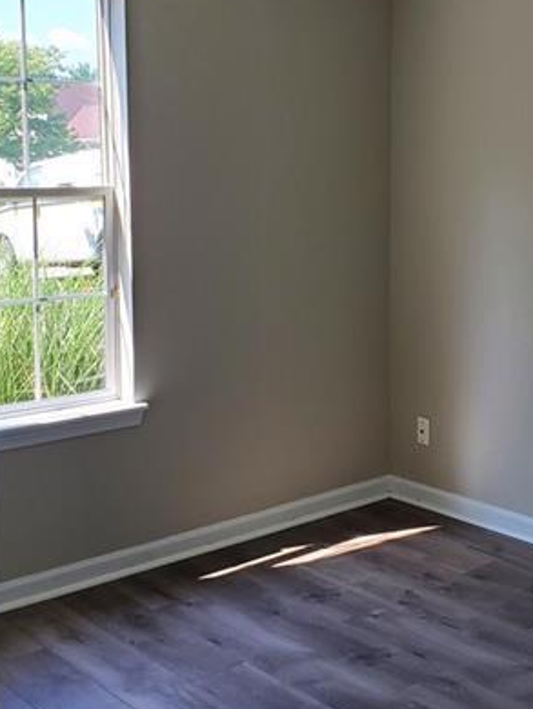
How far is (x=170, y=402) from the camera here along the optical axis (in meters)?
3.98

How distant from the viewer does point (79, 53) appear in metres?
3.63

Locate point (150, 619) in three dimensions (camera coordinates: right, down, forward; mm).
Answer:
(-382, 876, 3562)

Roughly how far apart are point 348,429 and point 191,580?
1097 millimetres

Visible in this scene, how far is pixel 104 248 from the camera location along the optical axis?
3801 millimetres

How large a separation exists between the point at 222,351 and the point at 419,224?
3.53 ft

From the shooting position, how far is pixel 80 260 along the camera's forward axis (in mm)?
3759

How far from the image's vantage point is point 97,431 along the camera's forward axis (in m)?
3.78

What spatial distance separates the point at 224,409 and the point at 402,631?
1.18 m

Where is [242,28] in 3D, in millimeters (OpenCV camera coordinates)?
(-95, -1276, 3946)

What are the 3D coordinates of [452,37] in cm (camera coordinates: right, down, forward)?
(78, -133, 417)

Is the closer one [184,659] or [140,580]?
[184,659]

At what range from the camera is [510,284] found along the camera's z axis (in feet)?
13.5

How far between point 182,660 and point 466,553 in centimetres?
132

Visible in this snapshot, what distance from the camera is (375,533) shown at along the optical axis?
170 inches

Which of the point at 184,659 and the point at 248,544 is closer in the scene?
the point at 184,659

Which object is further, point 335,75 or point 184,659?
point 335,75

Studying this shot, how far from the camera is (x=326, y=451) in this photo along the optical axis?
179 inches

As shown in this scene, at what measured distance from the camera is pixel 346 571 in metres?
3.93

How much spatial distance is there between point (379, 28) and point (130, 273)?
163 centimetres

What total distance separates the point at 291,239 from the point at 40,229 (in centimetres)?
108
